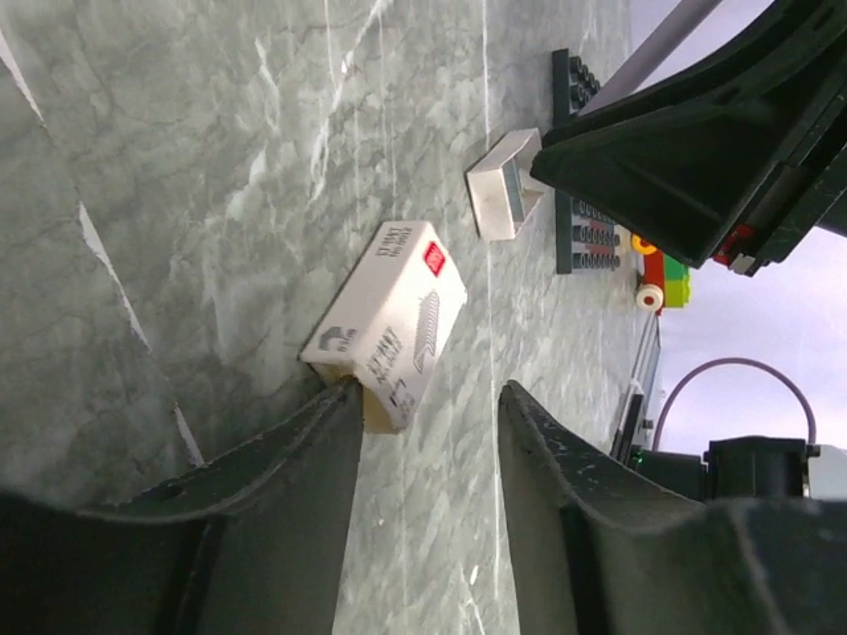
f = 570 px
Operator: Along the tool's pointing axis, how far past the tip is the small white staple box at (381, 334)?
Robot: 0.6 cm
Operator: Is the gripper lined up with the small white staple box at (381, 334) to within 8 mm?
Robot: no
